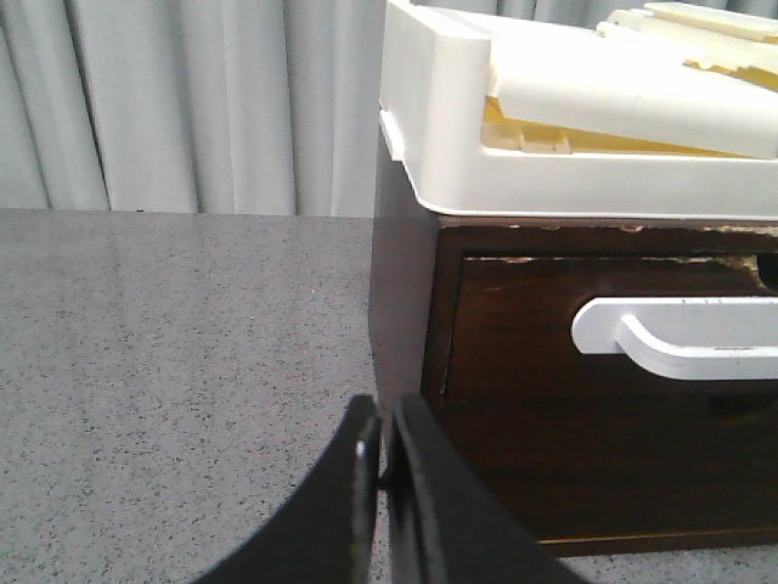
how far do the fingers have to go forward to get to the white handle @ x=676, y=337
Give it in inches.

6.0 inches along the approach axis.

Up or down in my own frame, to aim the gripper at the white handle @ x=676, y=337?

It's down.

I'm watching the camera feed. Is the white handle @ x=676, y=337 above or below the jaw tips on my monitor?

The white handle @ x=676, y=337 appears above the jaw tips in the picture.

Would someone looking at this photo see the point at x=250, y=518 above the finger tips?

No.

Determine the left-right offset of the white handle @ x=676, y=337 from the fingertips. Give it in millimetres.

Looks like 136 millimetres right.

